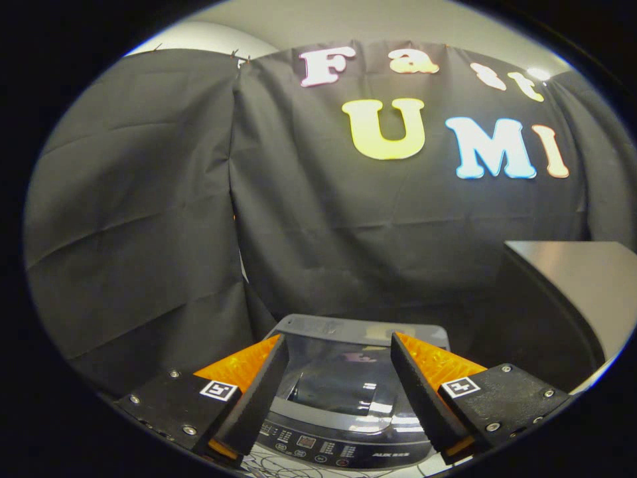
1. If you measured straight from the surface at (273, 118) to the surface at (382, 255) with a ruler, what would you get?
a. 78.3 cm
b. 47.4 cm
a. 78.3 cm
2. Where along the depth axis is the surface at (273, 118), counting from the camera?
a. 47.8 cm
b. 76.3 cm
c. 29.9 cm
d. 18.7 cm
b. 76.3 cm
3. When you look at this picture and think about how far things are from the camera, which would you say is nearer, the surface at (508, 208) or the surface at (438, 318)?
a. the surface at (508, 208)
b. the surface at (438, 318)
a. the surface at (508, 208)
